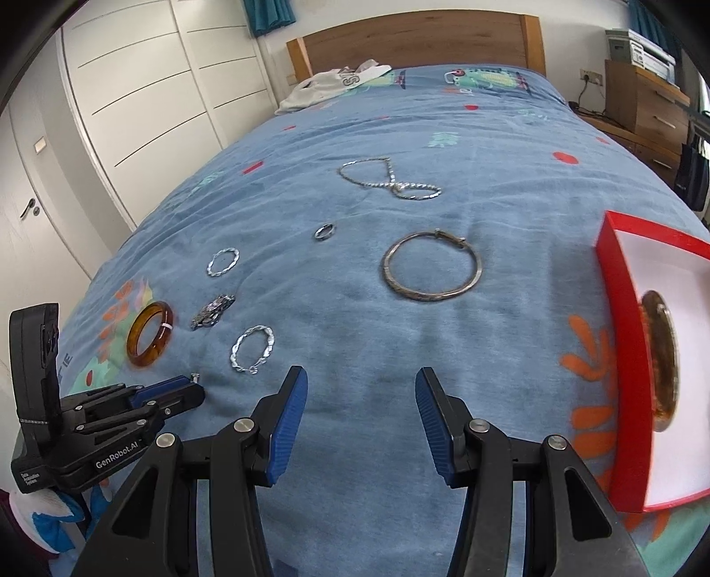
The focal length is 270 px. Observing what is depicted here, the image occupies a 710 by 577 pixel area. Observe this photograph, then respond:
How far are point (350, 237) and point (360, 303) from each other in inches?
2.88

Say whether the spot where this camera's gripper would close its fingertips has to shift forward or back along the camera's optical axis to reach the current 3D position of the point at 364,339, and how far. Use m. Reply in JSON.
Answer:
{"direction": "forward", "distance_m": 0.032}

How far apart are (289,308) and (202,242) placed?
203 mm

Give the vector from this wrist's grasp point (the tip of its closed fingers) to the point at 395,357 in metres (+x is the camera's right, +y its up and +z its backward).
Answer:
(0.018, 0.007, -0.019)

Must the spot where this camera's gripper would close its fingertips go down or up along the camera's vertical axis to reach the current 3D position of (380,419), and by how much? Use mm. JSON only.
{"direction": "down", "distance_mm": 22}

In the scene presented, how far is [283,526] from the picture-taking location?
10.1cm

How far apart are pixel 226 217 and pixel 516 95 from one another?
1.11m

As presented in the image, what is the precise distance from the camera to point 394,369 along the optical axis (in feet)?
0.47

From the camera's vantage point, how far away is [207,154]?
3.762 feet

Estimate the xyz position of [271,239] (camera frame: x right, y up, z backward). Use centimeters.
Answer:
(-9.0, 6.4, -26.0)

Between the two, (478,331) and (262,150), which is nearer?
(478,331)

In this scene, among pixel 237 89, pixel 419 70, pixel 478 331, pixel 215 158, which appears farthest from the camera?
pixel 237 89

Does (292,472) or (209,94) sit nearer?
(292,472)

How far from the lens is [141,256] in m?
0.36

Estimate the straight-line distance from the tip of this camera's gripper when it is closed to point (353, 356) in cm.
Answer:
2.7

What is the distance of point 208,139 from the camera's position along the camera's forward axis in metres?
1.12

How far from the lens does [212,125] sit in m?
1.12

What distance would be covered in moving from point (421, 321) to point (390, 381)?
0.04 metres

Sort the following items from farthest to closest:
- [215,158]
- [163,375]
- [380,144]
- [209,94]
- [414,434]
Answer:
[209,94] > [215,158] > [380,144] > [163,375] > [414,434]

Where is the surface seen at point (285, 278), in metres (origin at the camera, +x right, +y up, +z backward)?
(-0.062, 0.020, -0.217)

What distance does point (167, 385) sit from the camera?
0.16 m

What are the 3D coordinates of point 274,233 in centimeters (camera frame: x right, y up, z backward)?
(-8.9, 7.1, -26.5)

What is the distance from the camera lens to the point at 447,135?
0.38 m

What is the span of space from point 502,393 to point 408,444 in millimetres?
53

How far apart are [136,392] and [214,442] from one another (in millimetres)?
160

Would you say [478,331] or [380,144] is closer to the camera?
[478,331]

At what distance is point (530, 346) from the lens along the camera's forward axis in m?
0.13
